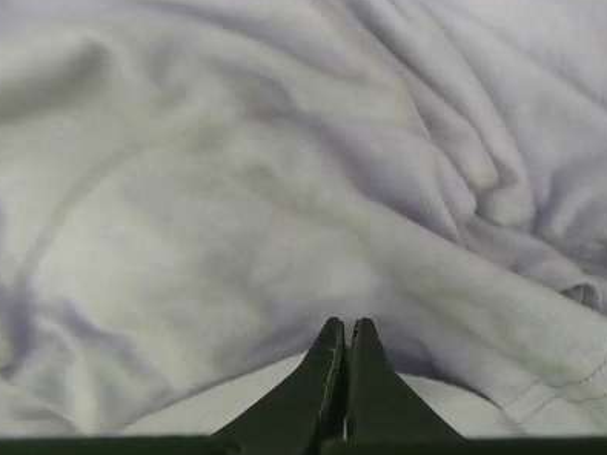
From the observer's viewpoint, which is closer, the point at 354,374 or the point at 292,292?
the point at 354,374

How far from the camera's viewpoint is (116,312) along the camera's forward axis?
20.6 centimetres

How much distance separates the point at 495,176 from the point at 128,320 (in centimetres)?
12.8

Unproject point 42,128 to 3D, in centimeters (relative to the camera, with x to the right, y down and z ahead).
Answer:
(-7.9, -3.0, 19.6)

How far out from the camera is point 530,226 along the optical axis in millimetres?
183

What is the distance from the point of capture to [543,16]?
167 millimetres

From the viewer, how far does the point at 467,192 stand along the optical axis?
17.7 centimetres

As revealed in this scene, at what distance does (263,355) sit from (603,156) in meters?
0.125

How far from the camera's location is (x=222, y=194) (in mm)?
189

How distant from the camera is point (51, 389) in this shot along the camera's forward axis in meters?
0.212

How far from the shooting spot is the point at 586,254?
0.181 metres

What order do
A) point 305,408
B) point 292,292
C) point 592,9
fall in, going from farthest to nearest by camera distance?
point 292,292 > point 592,9 > point 305,408

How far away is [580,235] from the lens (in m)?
0.179

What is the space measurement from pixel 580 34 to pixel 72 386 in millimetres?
196

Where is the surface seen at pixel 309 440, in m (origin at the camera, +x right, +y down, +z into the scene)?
(0.001, 0.027, 0.077)

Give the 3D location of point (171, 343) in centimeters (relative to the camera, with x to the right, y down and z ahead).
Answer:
(-4.3, 3.9, 20.6)

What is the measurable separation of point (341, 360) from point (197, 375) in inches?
4.11

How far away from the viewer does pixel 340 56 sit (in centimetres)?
17.2

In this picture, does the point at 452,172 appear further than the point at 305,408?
Yes

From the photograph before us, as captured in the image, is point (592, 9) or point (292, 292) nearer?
point (592, 9)

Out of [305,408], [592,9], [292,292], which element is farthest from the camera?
[292,292]

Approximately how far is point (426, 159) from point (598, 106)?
53 mm

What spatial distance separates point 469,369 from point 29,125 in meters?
0.157
